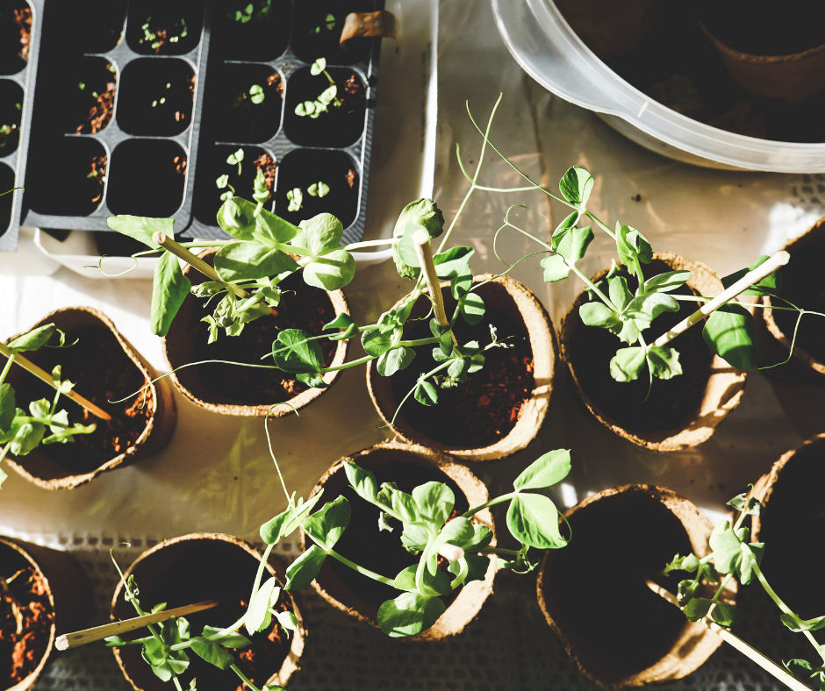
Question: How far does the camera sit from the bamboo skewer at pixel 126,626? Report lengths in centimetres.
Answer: 28.0

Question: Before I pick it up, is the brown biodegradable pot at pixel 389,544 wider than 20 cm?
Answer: no

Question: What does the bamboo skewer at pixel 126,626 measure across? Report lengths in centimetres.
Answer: 0.5

